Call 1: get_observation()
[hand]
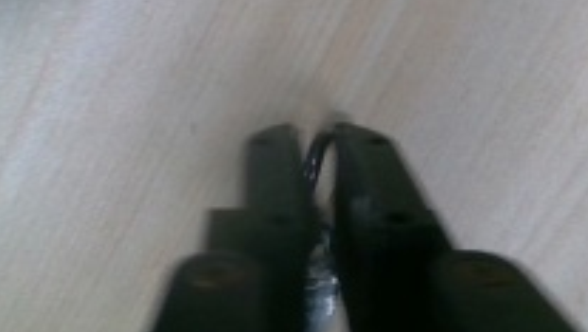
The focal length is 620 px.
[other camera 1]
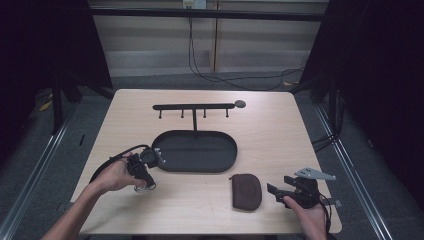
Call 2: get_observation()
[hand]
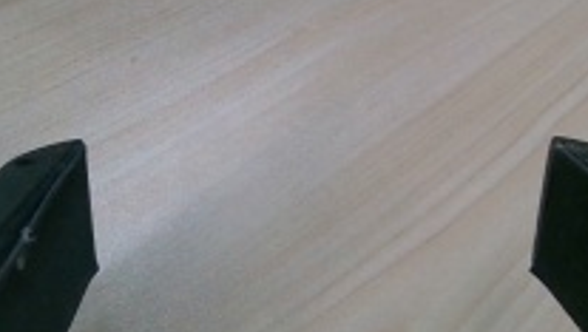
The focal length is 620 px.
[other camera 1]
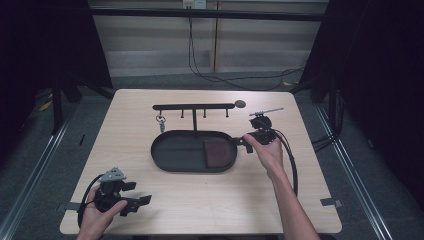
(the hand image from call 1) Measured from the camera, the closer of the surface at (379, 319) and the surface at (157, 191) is the surface at (379, 319).
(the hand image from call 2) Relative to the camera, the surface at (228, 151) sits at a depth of 150 mm.
